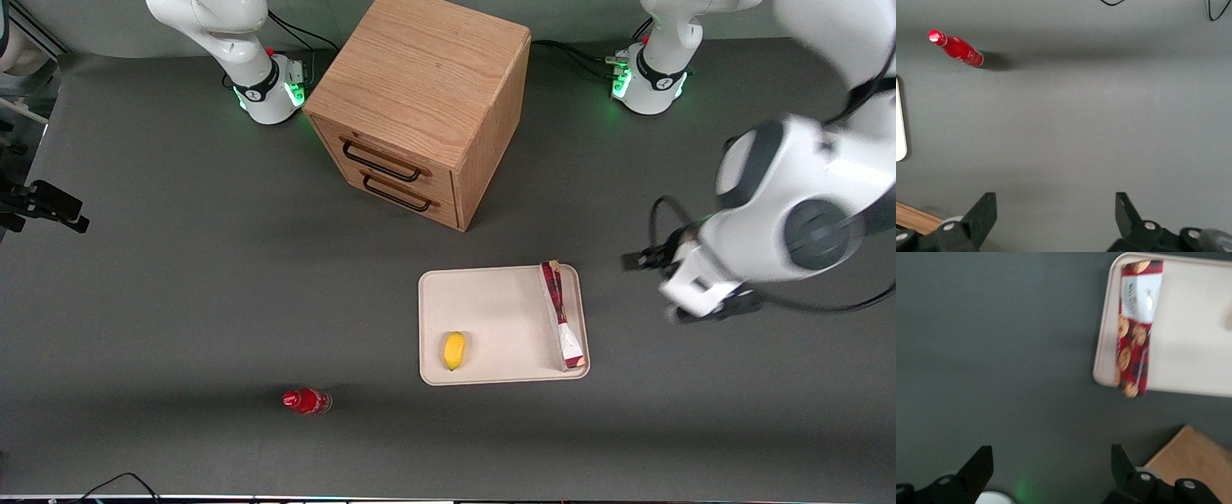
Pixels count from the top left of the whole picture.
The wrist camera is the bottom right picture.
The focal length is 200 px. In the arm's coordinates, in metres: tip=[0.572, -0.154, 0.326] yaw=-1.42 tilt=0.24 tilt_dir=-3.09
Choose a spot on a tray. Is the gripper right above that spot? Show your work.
Tray: at (1195, 331)
Spot straight below the gripper: (1062, 348)
Error right in the picture: about 0.283 m
Error up in the picture: about 0.035 m
Picture right, in the arm's axes = (cos(yaw), sin(yaw)) = (cos(-1.42), sin(-1.42)) = (0.150, -0.989)
Picture up, in the arm's axes = (-sin(yaw), cos(yaw)) = (0.989, 0.150)
Move = error right * picture right + error up * picture up = 0.283 * (0.150, -0.989) + 0.035 * (0.989, 0.150) = (0.077, -0.275) m
Goal = tip + move = (0.572, -0.154) + (0.077, -0.275) = (0.649, -0.429) m
Distance to move = sqrt(0.077^2 + (-0.275)^2) = 0.286 m
Lined up (within 0.02 m)? 0.286 >= 0.02, so no
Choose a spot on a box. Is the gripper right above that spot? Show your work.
Box: at (1136, 341)
Spot straight below the gripper: (1062, 348)
Error right in the picture: about 0.139 m
Error up in the picture: about 0.029 m
Picture right, in the arm's axes = (cos(yaw), sin(yaw)) = (cos(-1.42), sin(-1.42)) = (0.150, -0.989)
Picture up, in the arm's axes = (-sin(yaw), cos(yaw)) = (0.989, 0.150)
Move = error right * picture right + error up * picture up = 0.139 * (0.150, -0.989) + 0.029 * (0.989, 0.150) = (0.050, -0.133) m
Goal = tip + move = (0.572, -0.154) + (0.050, -0.133) = (0.622, -0.287) m
Distance to move = sqrt(0.050^2 + (-0.133)^2) = 0.142 m
Lined up (within 0.02 m)? 0.142 >= 0.02, so no
